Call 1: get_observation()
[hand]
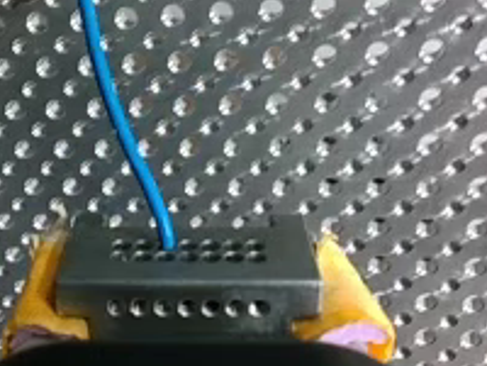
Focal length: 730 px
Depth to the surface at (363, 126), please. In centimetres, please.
30.7
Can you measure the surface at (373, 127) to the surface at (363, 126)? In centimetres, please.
0.4
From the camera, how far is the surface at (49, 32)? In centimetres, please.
30.5
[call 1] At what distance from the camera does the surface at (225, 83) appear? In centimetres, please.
30.6
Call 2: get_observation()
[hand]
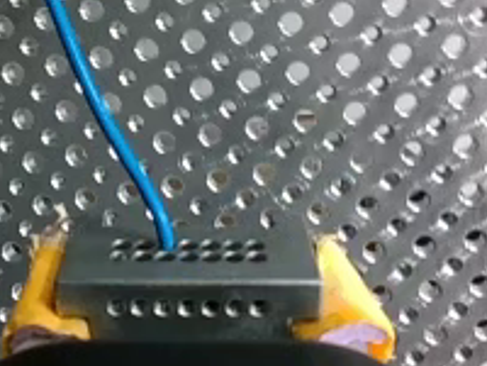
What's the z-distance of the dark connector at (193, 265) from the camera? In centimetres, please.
11.4
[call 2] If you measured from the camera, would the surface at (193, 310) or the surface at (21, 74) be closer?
surface at (193, 310)
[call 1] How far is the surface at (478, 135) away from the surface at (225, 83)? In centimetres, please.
10.4
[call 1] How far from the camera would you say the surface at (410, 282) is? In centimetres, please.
34.3
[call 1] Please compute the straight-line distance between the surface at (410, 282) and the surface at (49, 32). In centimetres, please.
19.5
